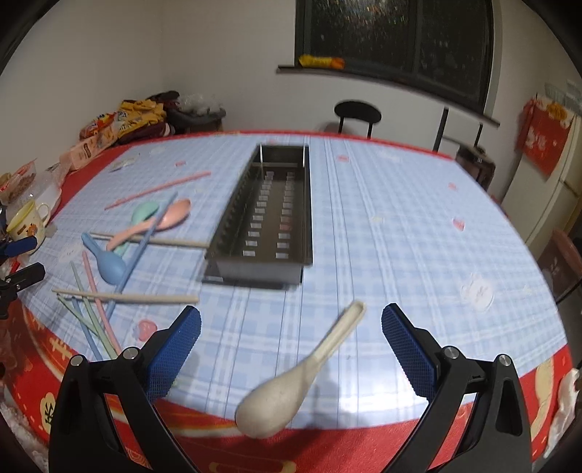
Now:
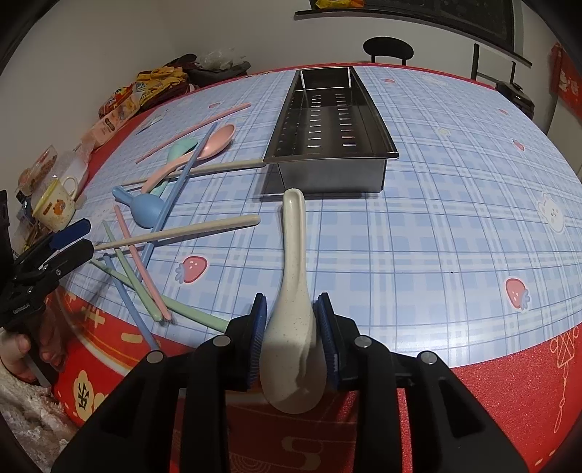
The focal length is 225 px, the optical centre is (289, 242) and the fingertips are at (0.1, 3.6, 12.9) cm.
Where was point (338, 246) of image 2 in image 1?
[256, 331]
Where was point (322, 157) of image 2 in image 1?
[251, 258]
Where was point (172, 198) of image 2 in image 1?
[133, 262]
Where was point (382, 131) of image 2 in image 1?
[305, 236]
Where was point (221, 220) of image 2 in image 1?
[169, 295]
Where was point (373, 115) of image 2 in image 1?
[305, 216]
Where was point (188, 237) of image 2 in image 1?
[144, 303]
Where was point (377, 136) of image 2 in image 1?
[303, 238]
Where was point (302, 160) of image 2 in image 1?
[235, 259]
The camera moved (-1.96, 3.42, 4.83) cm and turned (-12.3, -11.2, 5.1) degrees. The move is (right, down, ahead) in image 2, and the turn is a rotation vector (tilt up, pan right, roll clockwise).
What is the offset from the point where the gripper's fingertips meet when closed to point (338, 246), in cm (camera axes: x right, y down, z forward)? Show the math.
Same point in image 1: (256, 331)
Lens distortion: too large to triangulate
Estimated depth ≈ 15.0 cm
Right of the camera = (x - centre x) * depth / focal length = (338 - 289) * 15.0 / 225 = 3.3 cm
Down from the camera = (y - centre y) * depth / focal length = (246 - 242) * 15.0 / 225 = 0.3 cm
From the fingertips = (right, down, depth) - fingertips = (3.3, 0.3, 15.0) - (0.1, 3.6, 12.9) = (3.2, -3.3, 2.1) cm
Is that point where the fingertips would close? no
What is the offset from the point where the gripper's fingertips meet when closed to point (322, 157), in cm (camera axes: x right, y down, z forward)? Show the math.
Same point in image 1: (251, 258)
Lens distortion: too large to triangulate
Estimated depth ≈ 14.6 cm
Right of the camera ≈ 2.3 cm
Down from the camera ≈ -5.8 cm
From the fingertips = (right, down, depth) - fingertips = (2.3, -5.8, 14.6) - (0.1, 3.6, 12.9) = (2.2, -9.4, 1.7) cm
Is that point where the fingertips would close? no
